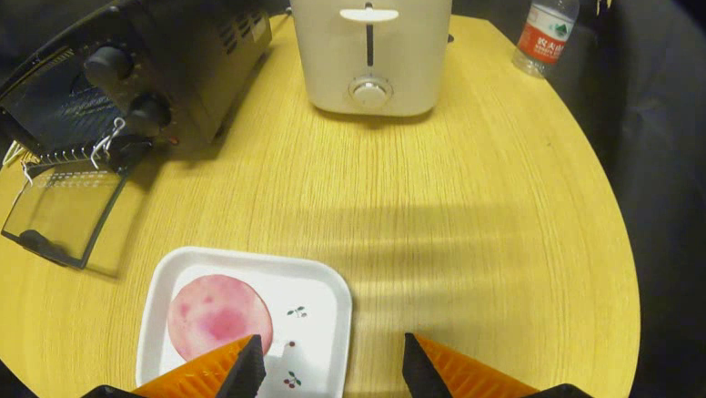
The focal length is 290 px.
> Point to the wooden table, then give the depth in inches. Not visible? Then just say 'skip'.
[477, 206], 8.7 inches
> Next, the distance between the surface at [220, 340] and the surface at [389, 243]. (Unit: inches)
5.6
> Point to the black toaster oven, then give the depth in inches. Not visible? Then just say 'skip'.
[149, 61], 5.9 inches
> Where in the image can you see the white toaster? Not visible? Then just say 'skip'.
[370, 34]
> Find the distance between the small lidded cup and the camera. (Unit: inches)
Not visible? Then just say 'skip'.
skip
